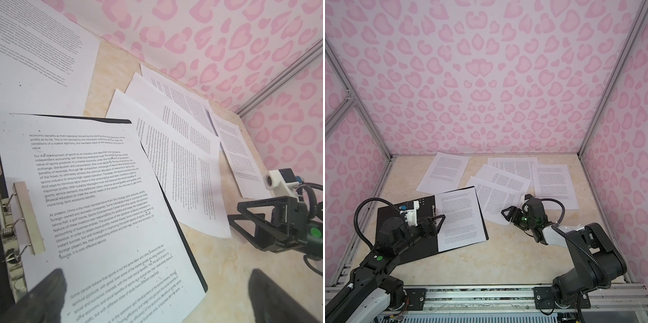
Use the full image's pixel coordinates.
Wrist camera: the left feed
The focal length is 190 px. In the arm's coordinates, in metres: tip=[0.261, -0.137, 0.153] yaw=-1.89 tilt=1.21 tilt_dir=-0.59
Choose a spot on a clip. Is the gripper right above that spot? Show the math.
Clip: pixel (19, 218)
Where the gripper would land: (67, 305)
Gap right in the image ≈ -0.065 m
Gap up in the image ≈ 0.057 m
Image right, in the arm's axes = (cos(yaw), sin(yaw)) = (cos(-1.89), sin(-1.89)) = (-0.314, -0.949)
Image up, in the arm's axes = (-sin(yaw), cos(yaw)) = (0.949, -0.314)
Move = gap right × image right + gap up × image up = -0.065 × (-0.314, -0.949) + 0.057 × (0.949, -0.314) = (0.075, 0.044) m
Target = tip + move = (0.261, -0.137) + (0.075, 0.044) = (0.336, -0.093) m
Distance to move = √(0.075² + 0.044²) = 0.087 m
Lined up (within 0.02 m)? 0.087 ≥ 0.02, so no
